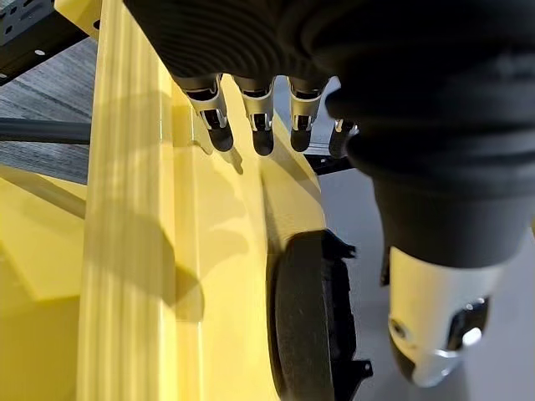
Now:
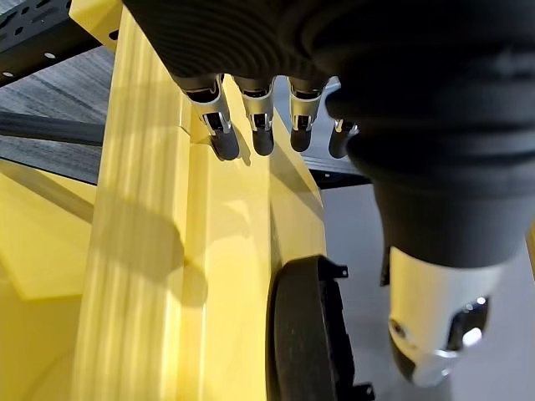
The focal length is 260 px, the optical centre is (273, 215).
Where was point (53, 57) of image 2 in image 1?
[43, 53]
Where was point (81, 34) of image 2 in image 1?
[67, 27]
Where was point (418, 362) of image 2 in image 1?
on the gripper
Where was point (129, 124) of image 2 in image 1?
[113, 94]
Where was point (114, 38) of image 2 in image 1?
[97, 26]
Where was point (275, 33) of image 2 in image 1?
on the gripper
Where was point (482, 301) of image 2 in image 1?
on the gripper
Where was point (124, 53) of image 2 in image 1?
[106, 31]
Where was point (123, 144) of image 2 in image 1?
[109, 113]
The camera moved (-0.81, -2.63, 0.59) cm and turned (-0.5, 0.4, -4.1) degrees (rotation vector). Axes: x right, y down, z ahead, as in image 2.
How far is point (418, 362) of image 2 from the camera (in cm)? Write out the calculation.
In image 1: it moves with the camera, so can't triangulate
Depth: about 7.6 cm
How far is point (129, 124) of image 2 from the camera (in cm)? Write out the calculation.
In image 1: (113, 94)
Lens distortion: small
Corrected for the turn = (113, 94) rotated by (0.5, -0.4, 4.1) degrees = (119, 79)
Shift in y = 79 - 124 = -45 px
Pixels from centre = 79 - 215 = -136 px
Depth = (focal length * move down - pixels from centre * move ahead) / shift = (260 * (-2.63) - (-136) * 0.59) / (-45) = (-683.8 - (-80.24)) / (-45) = -603.56 / (-45) = 13.4 cm
